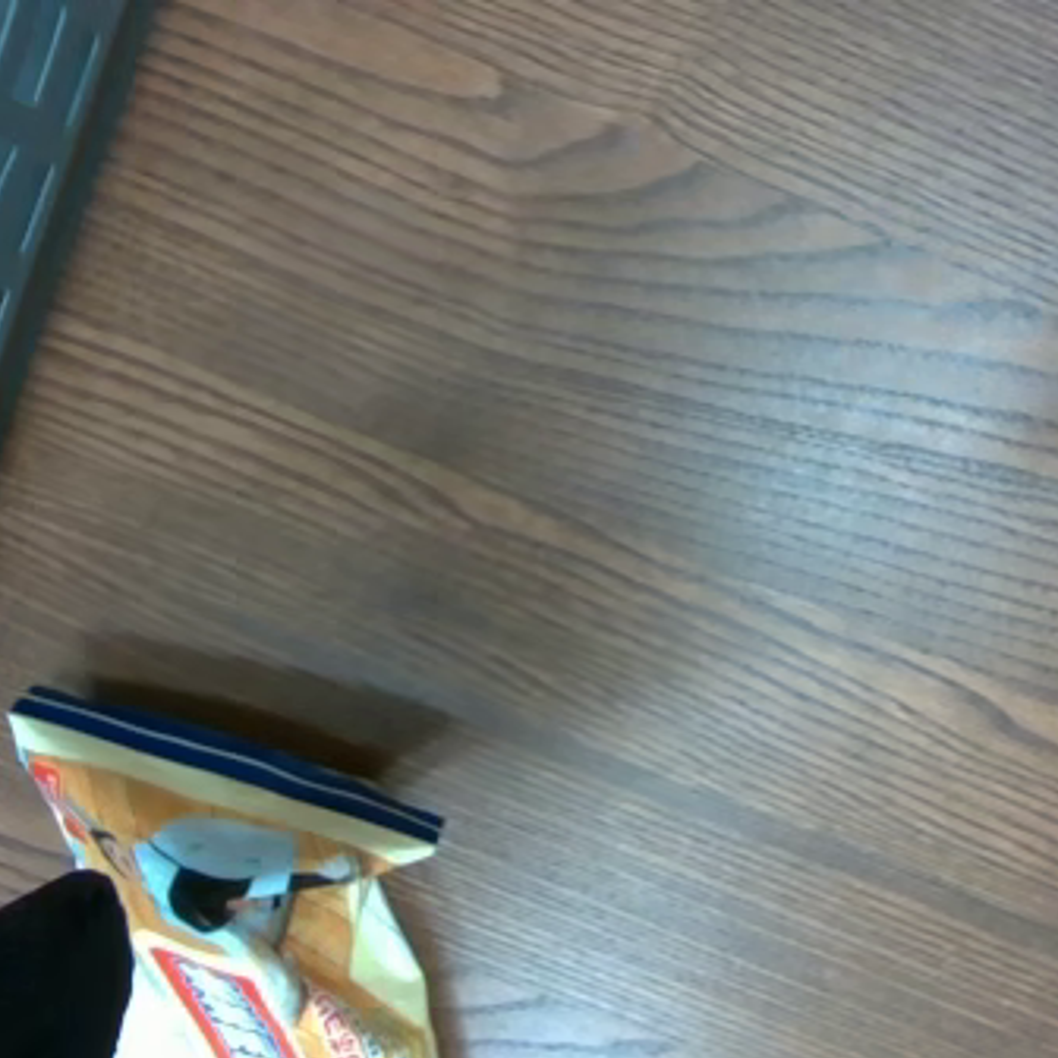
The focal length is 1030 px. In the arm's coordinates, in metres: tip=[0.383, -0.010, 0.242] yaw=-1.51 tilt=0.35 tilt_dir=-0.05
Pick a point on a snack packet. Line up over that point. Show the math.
Snack packet: at (278, 1040)
Spot straight below the gripper: (609, 586)
Offset right in the image ≈ -0.100 m
Offset up in the image ≈ -0.135 m
Image right, in the arm's axes = (cos(yaw), sin(yaw)) = (cos(-1.51), sin(-1.51)) = (0.061, -0.998)
Image up, in the arm's axes = (-sin(yaw), cos(yaw)) = (0.998, 0.061)
Move = offset right × image right + offset up × image up = -0.100 × (0.061, -0.998) + (-0.135) × (0.998, 0.061) = (-0.141, 0.092) m
New position = tip + move = (0.383, -0.010) + (-0.141, 0.092) = (0.242, 0.082) m
Length of the move = √((-0.141)² + 0.092²) = 0.168 m
Lined up to begin with (within 0.02 m)? 0.168 ≥ 0.02, so no
